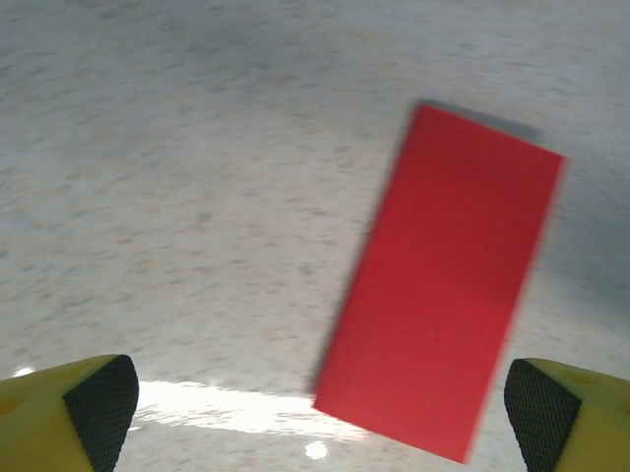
Operator: distance camera pixel column 433, row 266
(in cm) Round it.
Robot: Approximately 23 centimetres
Operator: Compared to pixel column 419, row 342, how much farther from the lens is pixel column 526, row 310? (in cm) Round it.
Robot: Approximately 5 centimetres
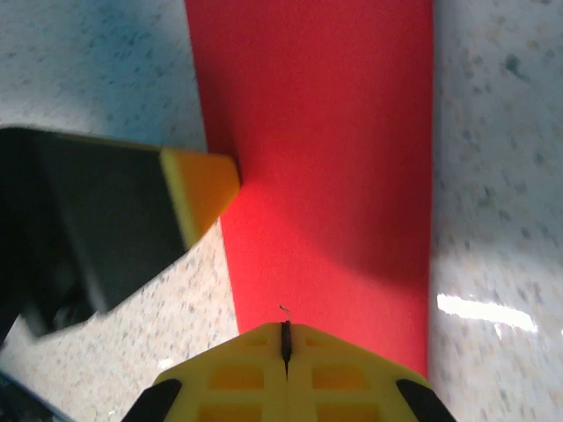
Operator: distance camera pixel column 106, row 167
(in cm) Round it.
Robot: Approximately 10 centimetres
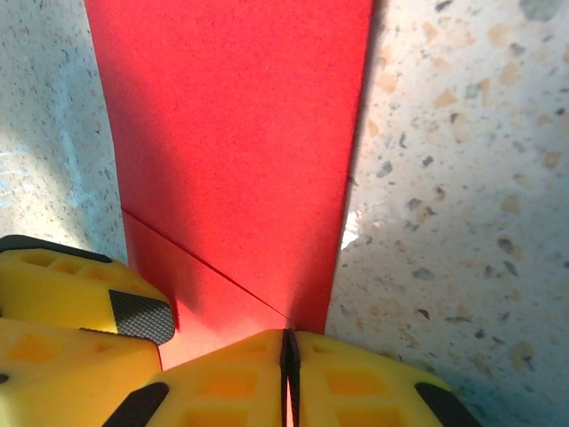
Operator: distance camera pixel column 103, row 86
(in cm) Round it.
Robot: Approximately 12 centimetres
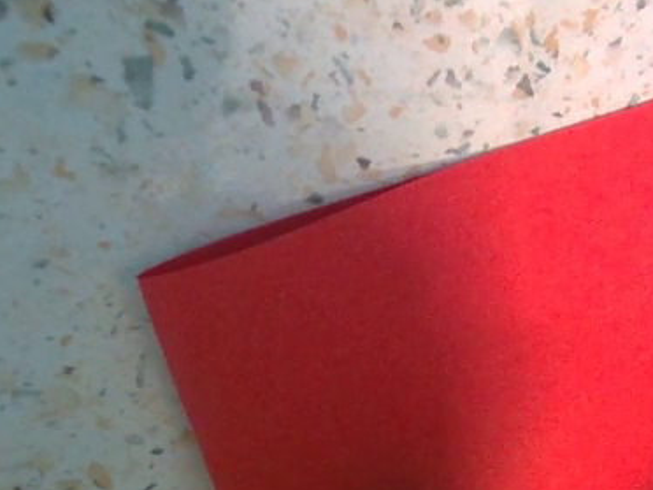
Operator: distance camera pixel column 534, row 432
(in cm) Round it.
Robot: Approximately 9 centimetres
